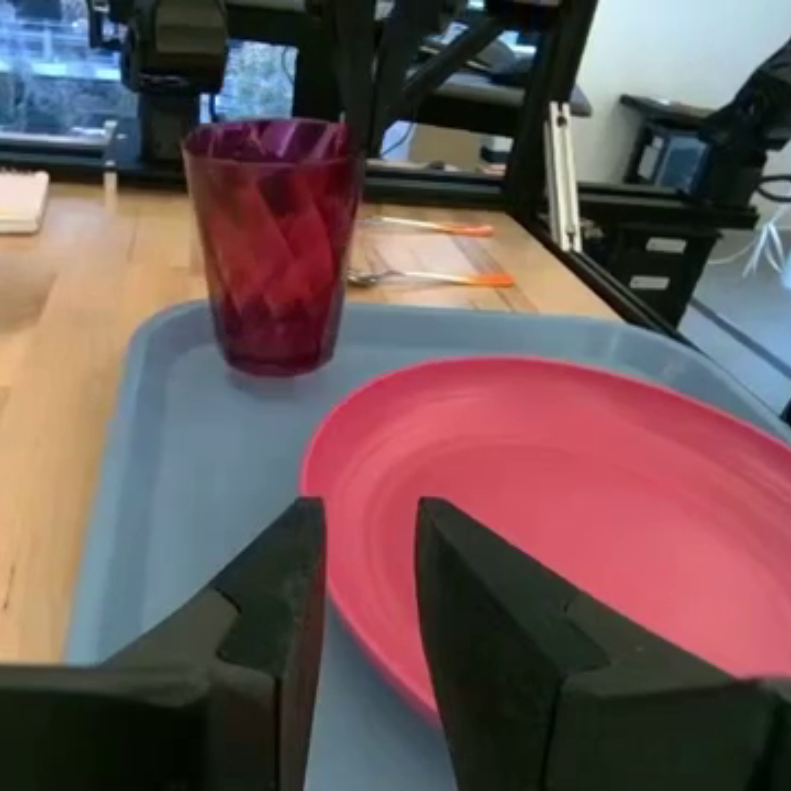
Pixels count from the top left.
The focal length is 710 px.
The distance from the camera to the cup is 0.309 m.
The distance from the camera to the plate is 0.339 m.
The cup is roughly 0.072 m across.
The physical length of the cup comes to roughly 0.131 m.
